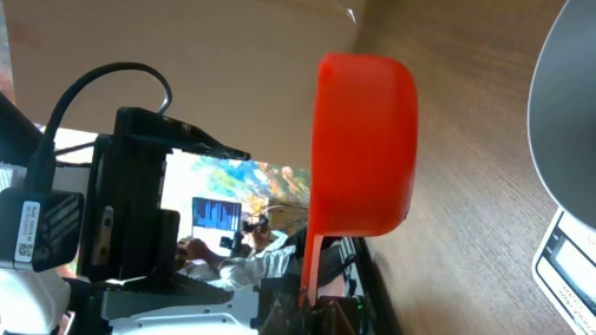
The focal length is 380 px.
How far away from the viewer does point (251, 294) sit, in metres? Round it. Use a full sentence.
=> The distance between the lens and point (251, 294) is 0.49 m.
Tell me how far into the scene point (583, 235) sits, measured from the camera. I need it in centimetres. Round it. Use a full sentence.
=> The depth of point (583, 235) is 21 cm.
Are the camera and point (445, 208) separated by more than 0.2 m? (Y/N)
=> Y
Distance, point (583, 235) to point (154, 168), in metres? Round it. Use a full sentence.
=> The segment joining point (583, 235) and point (154, 168) has a length of 0.28 m.
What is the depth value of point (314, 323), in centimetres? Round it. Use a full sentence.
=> Point (314, 323) lies at roughly 8 cm from the camera.
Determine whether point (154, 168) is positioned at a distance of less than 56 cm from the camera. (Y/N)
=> Y
